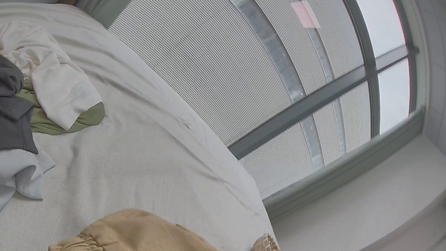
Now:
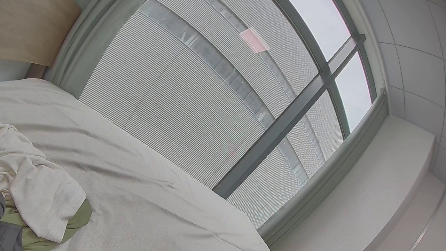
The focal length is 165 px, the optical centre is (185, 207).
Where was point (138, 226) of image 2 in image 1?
[147, 143]
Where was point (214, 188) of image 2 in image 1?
[228, 147]
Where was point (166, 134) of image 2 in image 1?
[191, 80]
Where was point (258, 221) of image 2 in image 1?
[263, 192]
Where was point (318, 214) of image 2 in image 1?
[324, 203]
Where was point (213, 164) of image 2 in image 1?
[232, 122]
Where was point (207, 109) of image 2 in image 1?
[239, 64]
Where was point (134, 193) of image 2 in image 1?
[149, 116]
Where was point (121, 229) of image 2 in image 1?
[130, 139]
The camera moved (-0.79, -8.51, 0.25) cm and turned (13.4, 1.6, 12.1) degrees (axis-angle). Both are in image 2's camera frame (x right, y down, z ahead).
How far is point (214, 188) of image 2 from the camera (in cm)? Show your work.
In image 1: (228, 147)
Lens distortion: small
Corrected for the turn = (228, 147) rotated by (-13.4, -1.6, -12.1) degrees = (212, 181)
Disparity in y = 181 - 188 = -7 px, too small to triangulate
Depth by eye: about 153.6 cm
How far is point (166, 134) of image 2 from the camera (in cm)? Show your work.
In image 1: (191, 80)
Lens distortion: too large to triangulate
Depth by eye: about 115.1 cm
